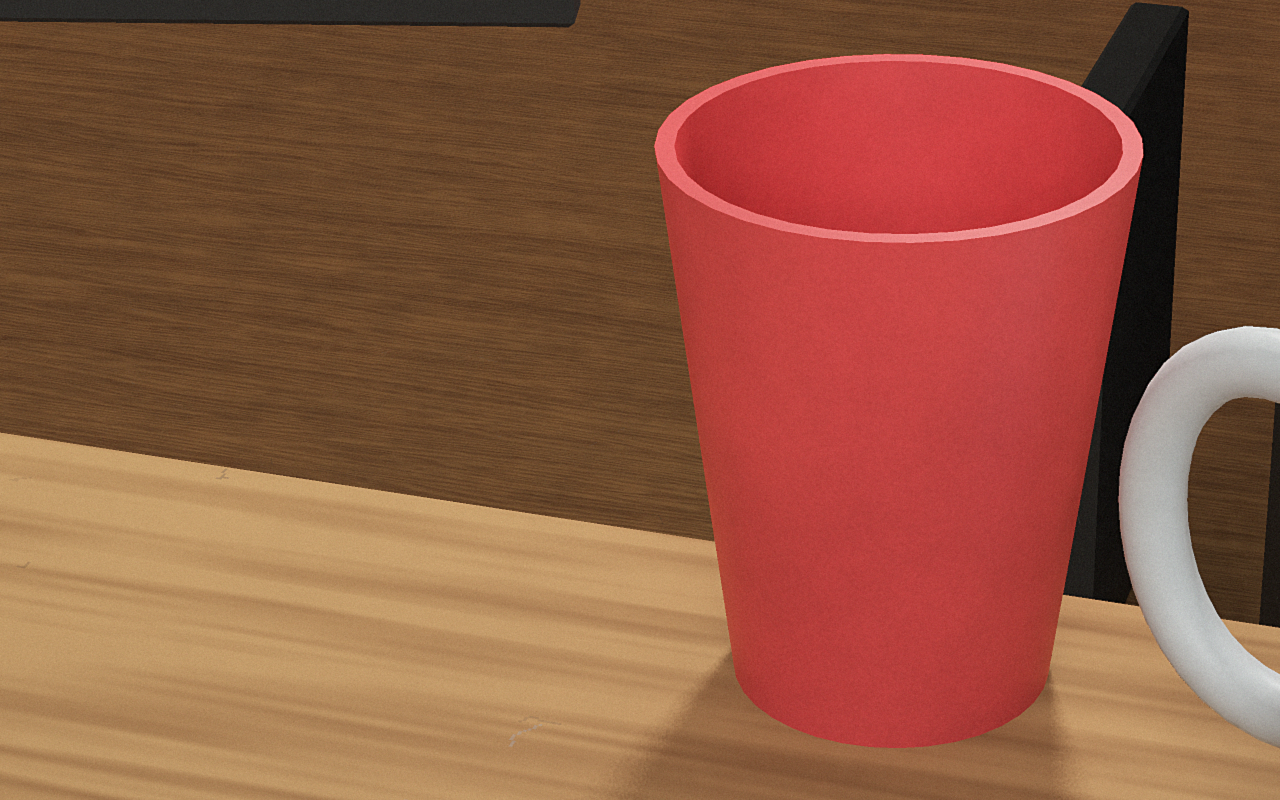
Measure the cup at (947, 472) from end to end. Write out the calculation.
True size: about 10.9 cm
Edges: (884, 54), (987, 731)
Size in pixels = sqrt((987 - 884)^2 + (731 - 54)^2) = 685 px
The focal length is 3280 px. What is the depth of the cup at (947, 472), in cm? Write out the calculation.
Distance = focal length * true size / size in pixels = 3280 * 10.9 / 685 = 52.2 cm
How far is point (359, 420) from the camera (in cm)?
244.4
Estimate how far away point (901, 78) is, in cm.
52.7
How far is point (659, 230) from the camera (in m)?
2.739
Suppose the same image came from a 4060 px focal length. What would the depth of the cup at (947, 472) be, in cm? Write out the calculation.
Distance = focal length * true size / size in pixels = 4060 * 10.9 / 685 = 64.6 cm
